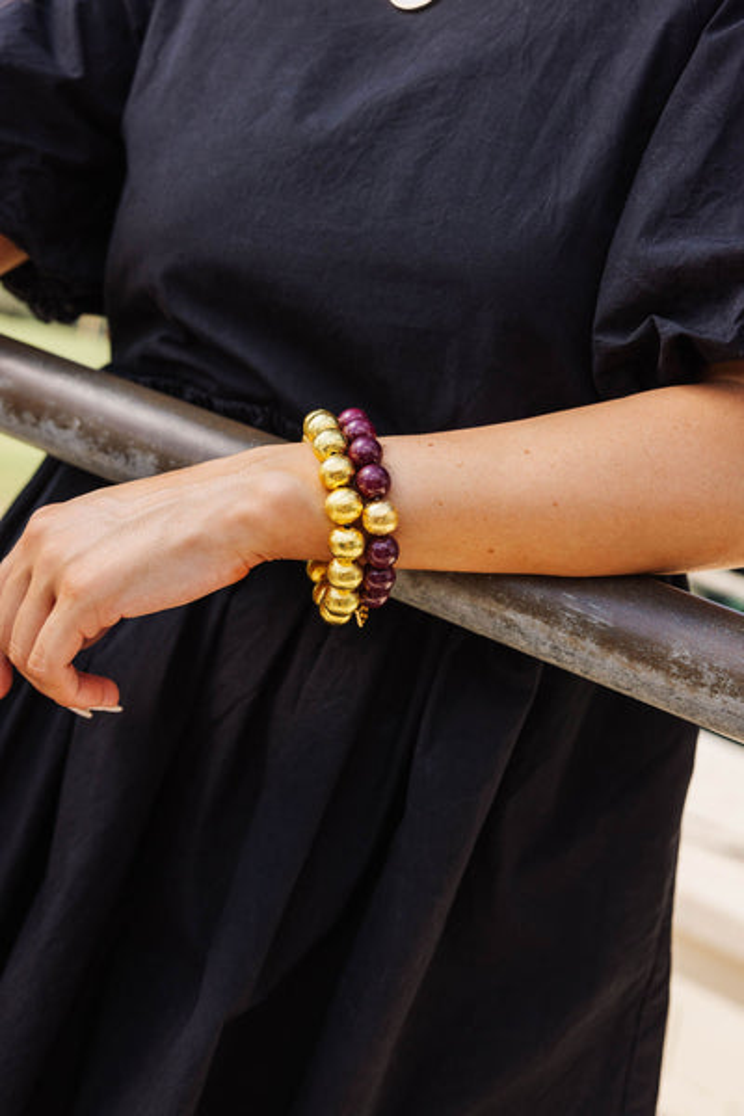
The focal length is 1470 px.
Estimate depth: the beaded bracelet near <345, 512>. 0.617 m
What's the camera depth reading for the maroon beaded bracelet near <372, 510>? 0.616 m
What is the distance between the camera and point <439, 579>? 0.647 m
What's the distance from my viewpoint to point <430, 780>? 0.690 m
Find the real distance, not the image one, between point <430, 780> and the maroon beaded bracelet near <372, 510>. 0.147 m
